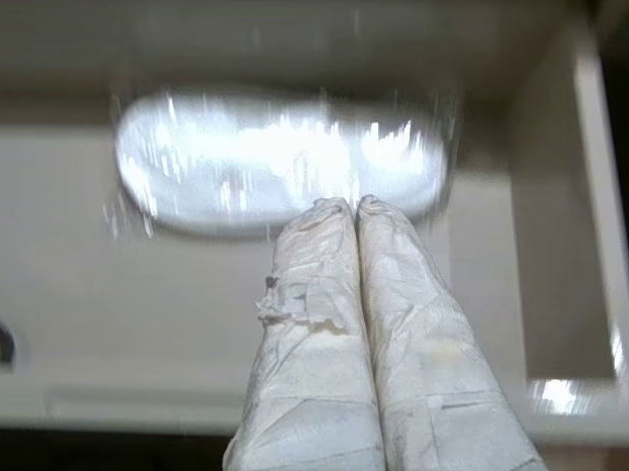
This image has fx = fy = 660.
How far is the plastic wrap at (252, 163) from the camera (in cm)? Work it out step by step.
True span ≈ 27.5 cm
Edges: (117, 160), (449, 168)
Span in pixels = √((449 − 117)² + (168 − 160)²) = 332 px
Distance from the camera = focal length × true span ÷ span in pixels = 660 × 27.5 ÷ 332 = 54.7 cm
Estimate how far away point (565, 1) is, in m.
0.454
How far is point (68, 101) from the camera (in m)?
0.589
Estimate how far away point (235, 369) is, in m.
0.516
